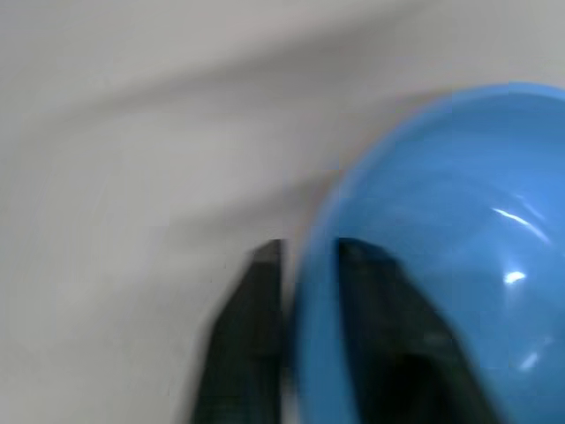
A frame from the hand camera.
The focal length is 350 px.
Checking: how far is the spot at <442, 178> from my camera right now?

Close to 4.5in.

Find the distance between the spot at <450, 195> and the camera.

About 4.6in.

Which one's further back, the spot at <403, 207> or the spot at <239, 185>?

Farther: the spot at <239, 185>

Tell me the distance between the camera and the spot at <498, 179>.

Around 4.7in.

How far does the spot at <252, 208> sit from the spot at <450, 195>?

They're about 2.8in apart.

